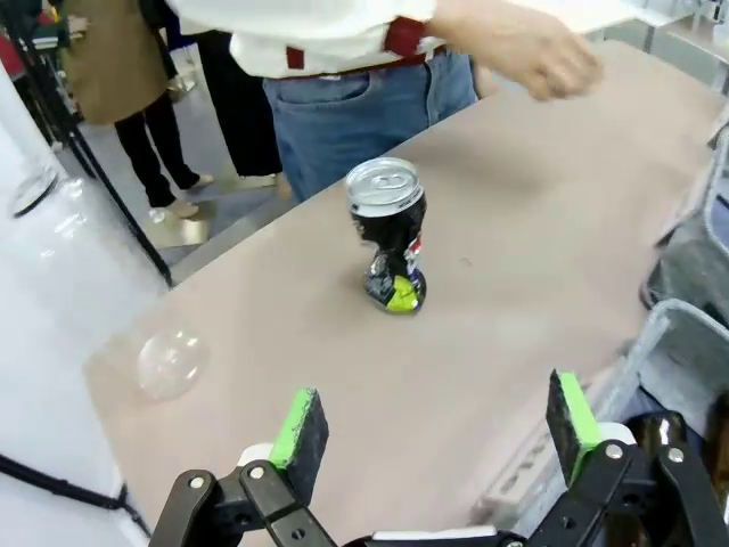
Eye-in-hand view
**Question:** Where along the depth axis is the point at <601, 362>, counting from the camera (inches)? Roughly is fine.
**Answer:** 12 inches

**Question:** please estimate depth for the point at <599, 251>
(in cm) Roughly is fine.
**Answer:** 38 centimetres

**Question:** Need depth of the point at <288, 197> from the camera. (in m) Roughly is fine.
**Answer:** 1.78 metres

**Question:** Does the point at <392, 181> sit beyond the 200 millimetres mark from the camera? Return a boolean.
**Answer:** true

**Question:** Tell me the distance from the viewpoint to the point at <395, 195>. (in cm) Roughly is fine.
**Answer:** 27 centimetres

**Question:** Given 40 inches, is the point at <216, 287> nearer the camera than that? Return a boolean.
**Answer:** true

